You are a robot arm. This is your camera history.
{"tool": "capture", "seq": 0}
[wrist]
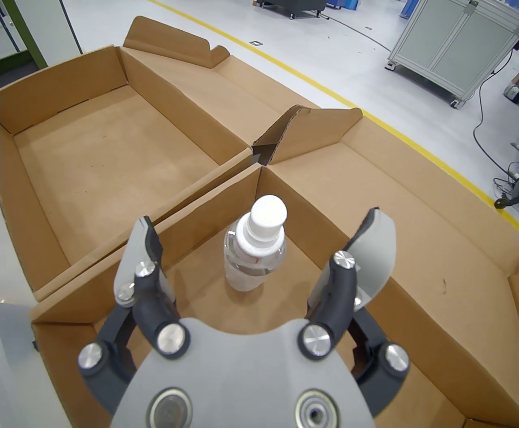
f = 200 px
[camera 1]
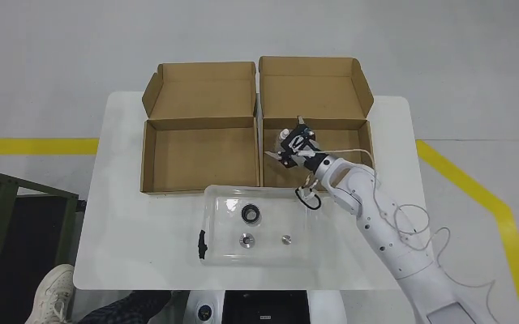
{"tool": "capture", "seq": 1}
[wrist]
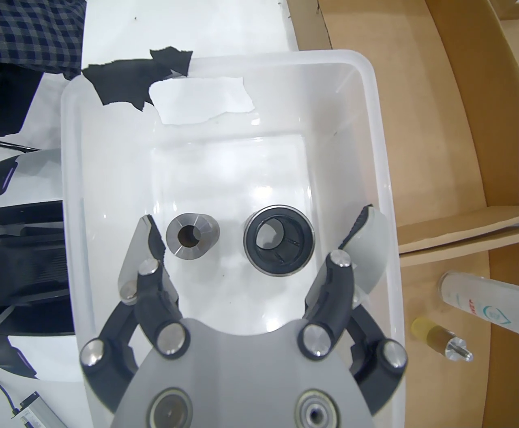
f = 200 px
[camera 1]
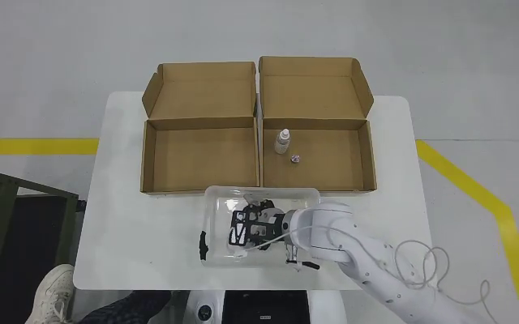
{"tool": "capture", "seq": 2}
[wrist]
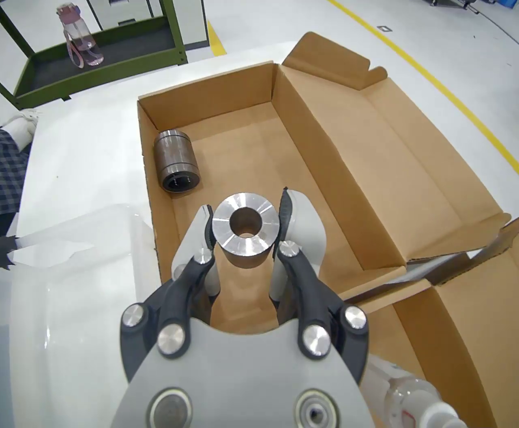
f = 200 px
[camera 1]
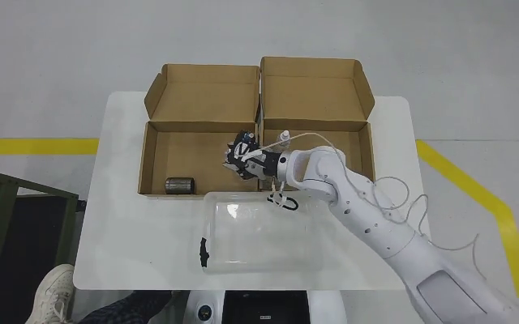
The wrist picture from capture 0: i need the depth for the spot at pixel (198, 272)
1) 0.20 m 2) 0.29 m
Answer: 1
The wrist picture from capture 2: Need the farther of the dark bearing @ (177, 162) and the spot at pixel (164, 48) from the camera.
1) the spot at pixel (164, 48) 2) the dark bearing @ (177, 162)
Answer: 1
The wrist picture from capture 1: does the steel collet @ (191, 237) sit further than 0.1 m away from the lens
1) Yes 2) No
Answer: 1
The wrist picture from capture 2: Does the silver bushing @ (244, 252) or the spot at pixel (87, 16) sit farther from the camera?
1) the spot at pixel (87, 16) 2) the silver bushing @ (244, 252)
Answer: 1
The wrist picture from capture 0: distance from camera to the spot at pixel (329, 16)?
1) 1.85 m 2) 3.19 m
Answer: 2
